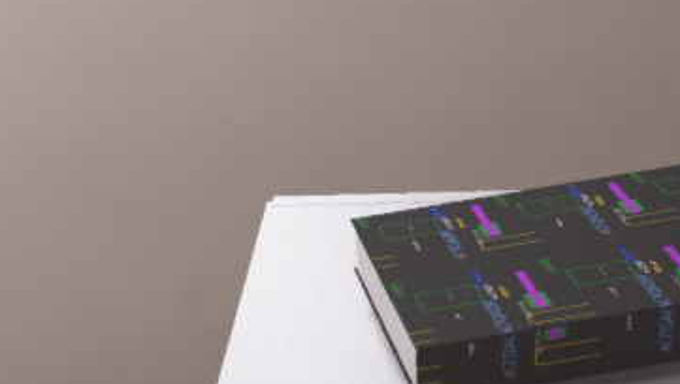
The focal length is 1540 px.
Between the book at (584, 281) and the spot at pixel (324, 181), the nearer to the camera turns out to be the book at (584, 281).
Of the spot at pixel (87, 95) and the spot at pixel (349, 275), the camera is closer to the spot at pixel (349, 275).
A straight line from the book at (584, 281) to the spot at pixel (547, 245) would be 0.04 metres long.
